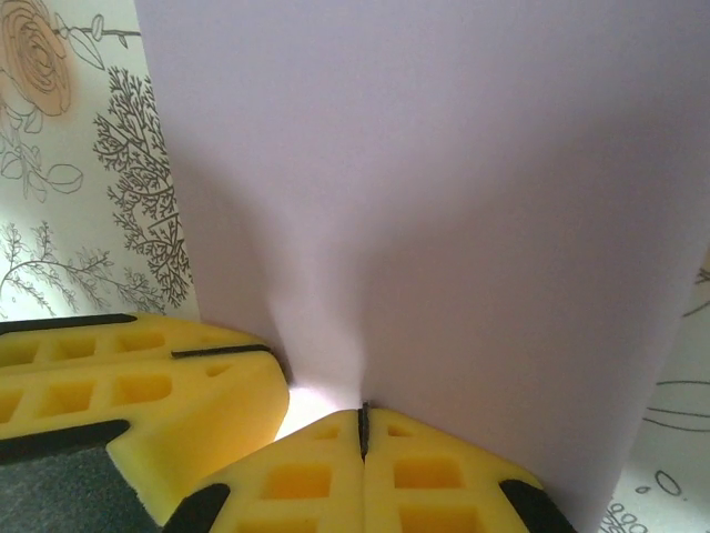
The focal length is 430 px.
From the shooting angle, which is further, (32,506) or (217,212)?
(217,212)

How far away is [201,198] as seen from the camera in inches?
3.70

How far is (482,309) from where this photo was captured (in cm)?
6.8

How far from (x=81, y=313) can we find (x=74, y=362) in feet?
0.26

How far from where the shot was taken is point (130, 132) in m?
0.10

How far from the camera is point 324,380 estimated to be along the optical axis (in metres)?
0.10

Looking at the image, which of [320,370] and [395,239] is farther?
[320,370]

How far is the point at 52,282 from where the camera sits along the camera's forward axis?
0.511ft

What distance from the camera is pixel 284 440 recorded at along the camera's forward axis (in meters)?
0.08

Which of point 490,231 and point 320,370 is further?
point 320,370

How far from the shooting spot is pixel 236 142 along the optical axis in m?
0.08

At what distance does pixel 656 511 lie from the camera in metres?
0.07

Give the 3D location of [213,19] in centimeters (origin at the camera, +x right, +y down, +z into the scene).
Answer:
(-2.5, -4.2, 7.3)

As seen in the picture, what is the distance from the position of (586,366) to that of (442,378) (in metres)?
0.02

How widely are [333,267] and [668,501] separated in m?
0.07

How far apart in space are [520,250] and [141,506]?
0.236ft

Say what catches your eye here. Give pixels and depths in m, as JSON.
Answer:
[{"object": "sheet", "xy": [444, 222], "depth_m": 0.066}]

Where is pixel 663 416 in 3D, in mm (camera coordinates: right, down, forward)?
(44, 21, 61)
